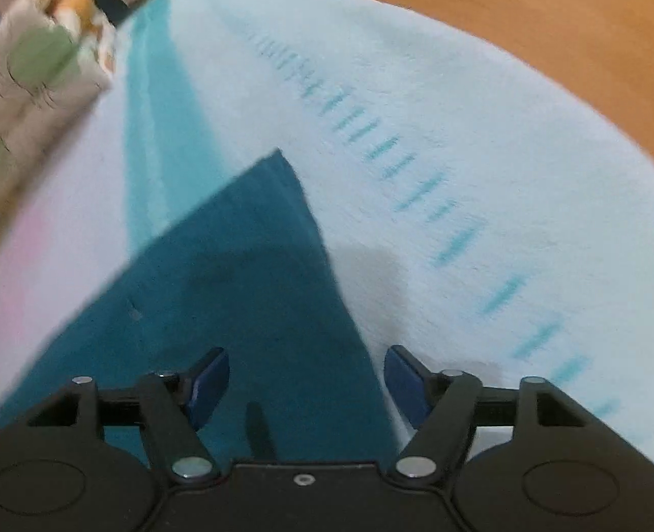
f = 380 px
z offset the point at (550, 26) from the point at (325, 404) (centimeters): 37.9
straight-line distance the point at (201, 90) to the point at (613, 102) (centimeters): 57.2
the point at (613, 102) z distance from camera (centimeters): 41.9
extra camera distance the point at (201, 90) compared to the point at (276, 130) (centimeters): 8.5
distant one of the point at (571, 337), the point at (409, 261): point at (409, 261)
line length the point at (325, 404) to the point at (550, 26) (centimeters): 76.8
